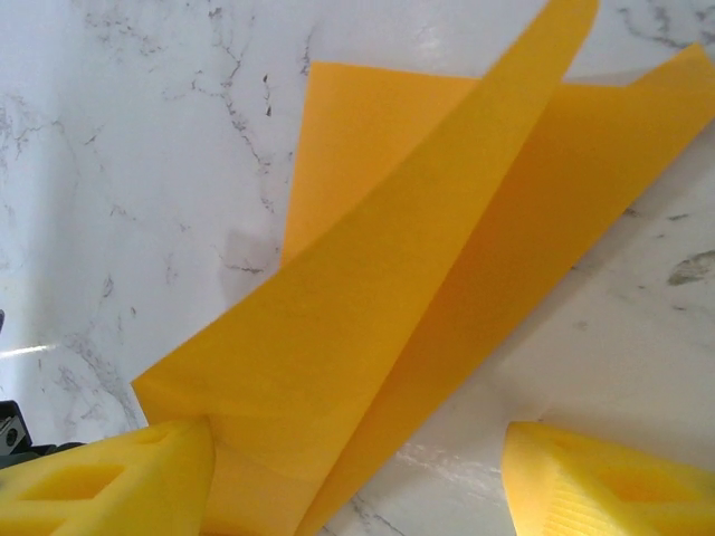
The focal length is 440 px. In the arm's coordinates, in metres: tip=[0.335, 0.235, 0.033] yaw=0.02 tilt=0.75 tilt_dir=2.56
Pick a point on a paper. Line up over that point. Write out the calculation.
Paper: pixel (403, 178)
Going straight down, the gripper lands at: (398, 421)
Offset right in the image ≈ 0.016 m
Offset up in the image ≈ 0.053 m
Image right, in the arm's axes = (cos(yaw), sin(yaw)) = (cos(0.02), sin(0.02)) = (1.000, 0.020)
Image up, in the arm's axes = (-sin(yaw), cos(yaw)) = (-0.020, 1.000)
Move = offset right · image right + offset up · image up = 0.016 · (1.000, 0.020) + 0.053 · (-0.020, 1.000) = (0.015, 0.053) m
Target = tip + move = (0.335, 0.235) + (0.015, 0.053) = (0.350, 0.288) m
Length of the move = √(0.015² + 0.053²) = 0.055 m
Already lined up (within 0.02 m)? 0.055 ≥ 0.02, so no
